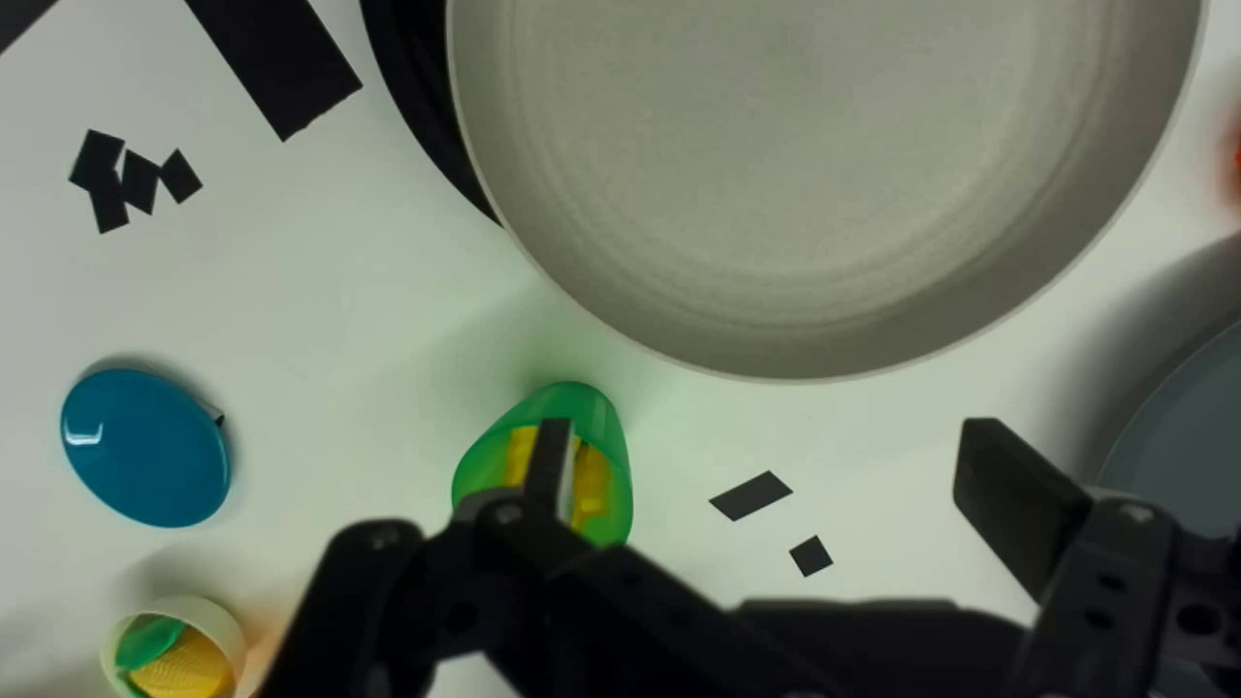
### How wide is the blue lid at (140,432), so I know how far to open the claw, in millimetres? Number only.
97

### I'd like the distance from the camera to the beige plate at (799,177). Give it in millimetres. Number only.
289

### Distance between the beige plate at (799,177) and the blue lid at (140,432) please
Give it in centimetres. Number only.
36.8

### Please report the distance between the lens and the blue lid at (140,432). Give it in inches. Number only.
15.3

